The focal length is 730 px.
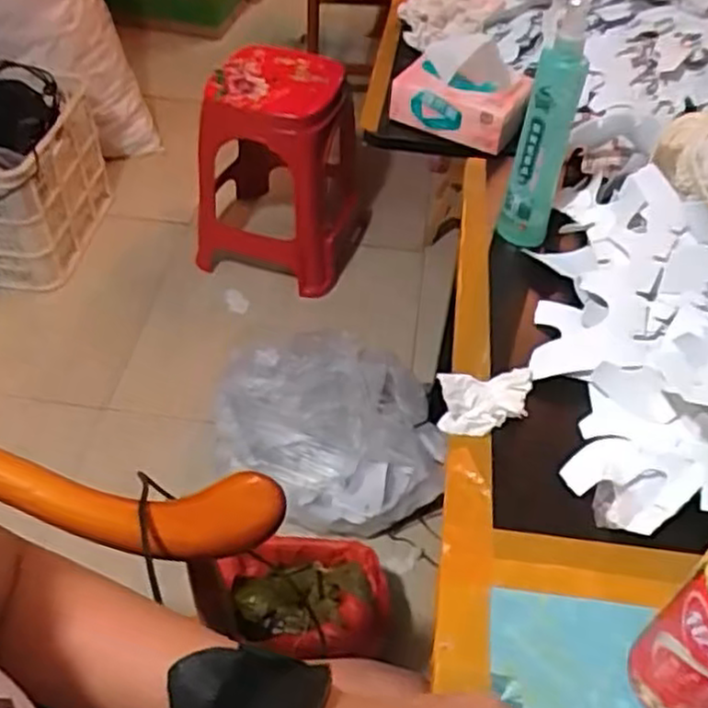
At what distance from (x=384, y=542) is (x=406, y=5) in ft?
2.829

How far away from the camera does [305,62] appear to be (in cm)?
139.8

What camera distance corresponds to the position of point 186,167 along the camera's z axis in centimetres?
195.1

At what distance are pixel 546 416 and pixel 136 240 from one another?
1.286 meters

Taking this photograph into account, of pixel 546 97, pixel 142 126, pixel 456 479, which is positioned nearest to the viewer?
pixel 456 479

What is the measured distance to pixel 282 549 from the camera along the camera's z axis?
110.4 centimetres

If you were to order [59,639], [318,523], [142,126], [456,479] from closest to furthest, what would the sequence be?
[59,639] < [456,479] < [318,523] < [142,126]

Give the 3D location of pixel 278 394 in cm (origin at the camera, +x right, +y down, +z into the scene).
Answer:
(-13.2, 7.1, 127.2)

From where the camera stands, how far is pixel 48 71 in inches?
55.89

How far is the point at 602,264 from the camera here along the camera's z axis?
0.632m

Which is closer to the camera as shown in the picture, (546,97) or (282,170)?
(546,97)

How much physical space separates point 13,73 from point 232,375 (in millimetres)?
746

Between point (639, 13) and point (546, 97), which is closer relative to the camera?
point (546, 97)

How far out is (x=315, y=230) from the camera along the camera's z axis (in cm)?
152.8

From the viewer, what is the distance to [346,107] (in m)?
1.543

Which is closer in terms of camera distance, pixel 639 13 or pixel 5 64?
pixel 639 13

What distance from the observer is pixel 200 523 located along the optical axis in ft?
1.863

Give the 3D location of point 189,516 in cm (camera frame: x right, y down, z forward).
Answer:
(-12.8, 12.6, 56.8)

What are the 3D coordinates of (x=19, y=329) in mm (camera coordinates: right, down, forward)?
(-660, -48, 1441)

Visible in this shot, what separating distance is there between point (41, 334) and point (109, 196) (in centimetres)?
37.4

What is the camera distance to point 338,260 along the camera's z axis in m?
1.680

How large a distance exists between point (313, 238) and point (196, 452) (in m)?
0.505

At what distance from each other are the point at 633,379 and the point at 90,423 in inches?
42.98
